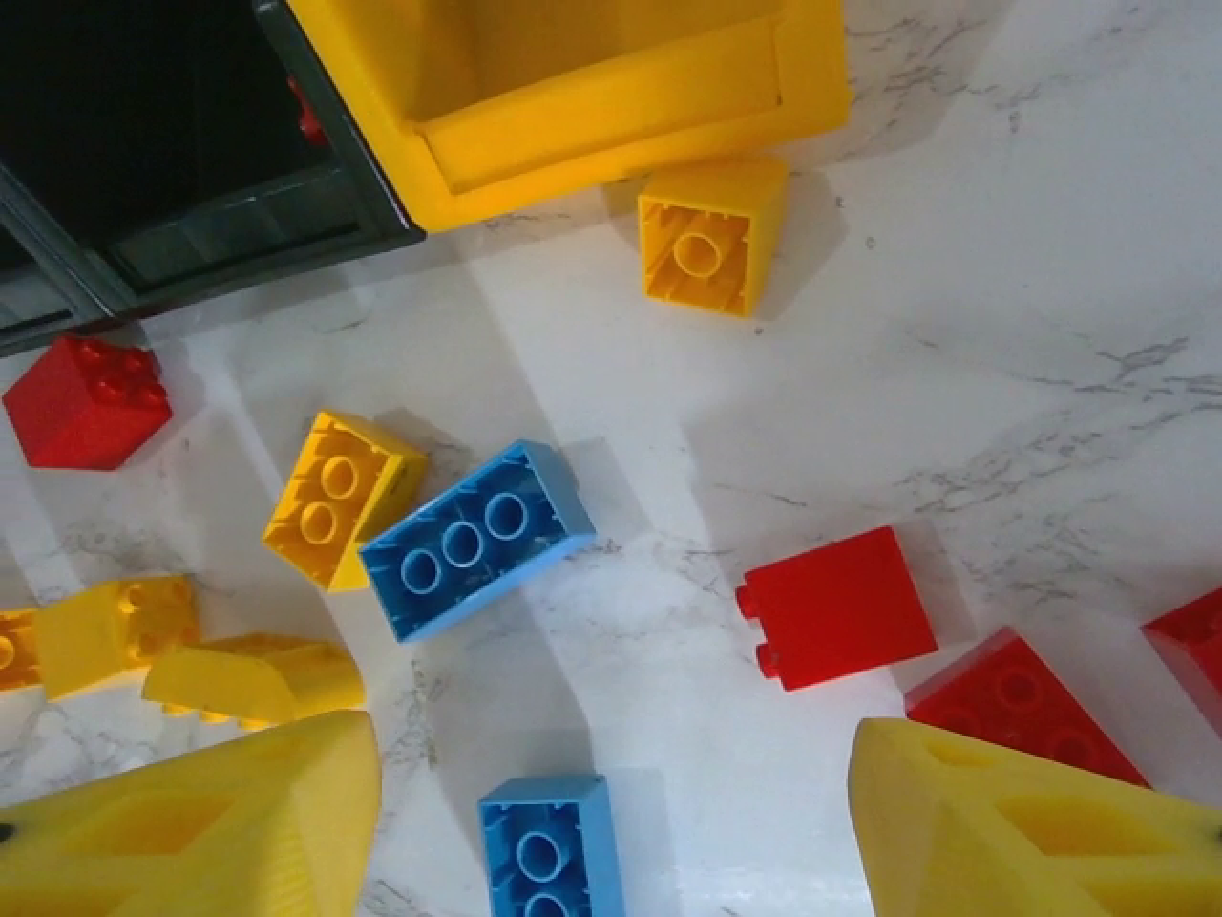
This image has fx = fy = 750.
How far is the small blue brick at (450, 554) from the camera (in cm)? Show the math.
Real size ≈ 6.7 cm
Edge pixels: (379, 597), (574, 480)
Apparent size = sqrt((574 - 379)^2 + (597 - 480)^2) = 227 px
Distance = focal length * real size / apparent size = 750 * 6.7 / 227 = 22.1 cm
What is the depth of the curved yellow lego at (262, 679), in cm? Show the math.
Real size ≈ 6.4 cm
Edge pixels: (149, 700), (351, 663)
Apparent size = sqrt((351 - 149)^2 + (700 - 663)^2) = 205 px
Distance = focal length * real size / apparent size = 750 * 6.4 / 205 = 23.4 cm
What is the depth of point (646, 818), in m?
0.213
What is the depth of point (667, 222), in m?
0.198
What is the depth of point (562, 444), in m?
0.229
